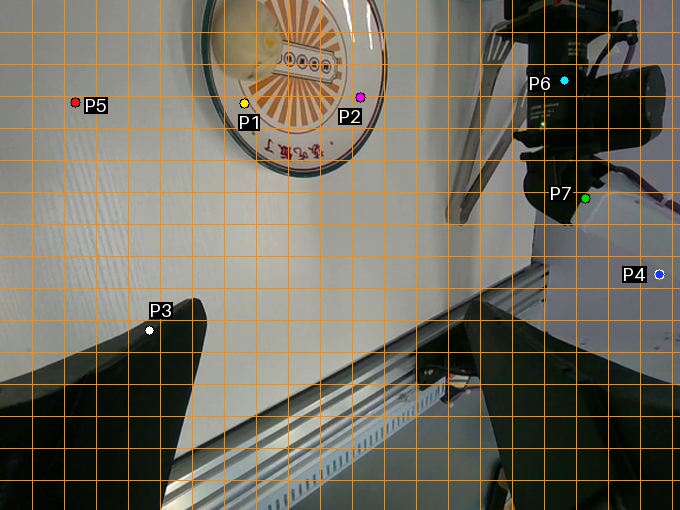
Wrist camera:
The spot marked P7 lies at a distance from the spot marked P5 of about 17.9 inches.
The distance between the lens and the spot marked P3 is 4.3 inches.
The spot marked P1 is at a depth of 15.0 inches.
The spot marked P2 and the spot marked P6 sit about 8.0 inches from each other.
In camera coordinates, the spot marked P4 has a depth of 29.8 inches.
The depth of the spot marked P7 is 17.7 inches.
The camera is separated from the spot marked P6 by 17.3 inches.
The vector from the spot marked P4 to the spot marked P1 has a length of 29.5 inches.
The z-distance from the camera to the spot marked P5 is 12.0 inches.
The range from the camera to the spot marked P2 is 18.0 inches.
